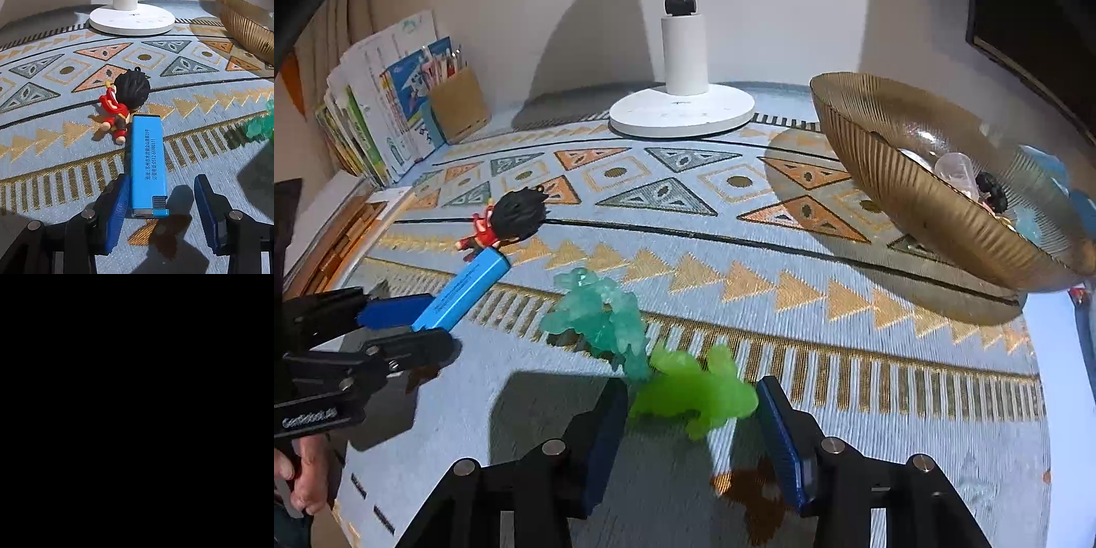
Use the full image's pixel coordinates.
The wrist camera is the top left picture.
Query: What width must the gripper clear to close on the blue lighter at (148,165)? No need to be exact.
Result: Probably around 1 in.
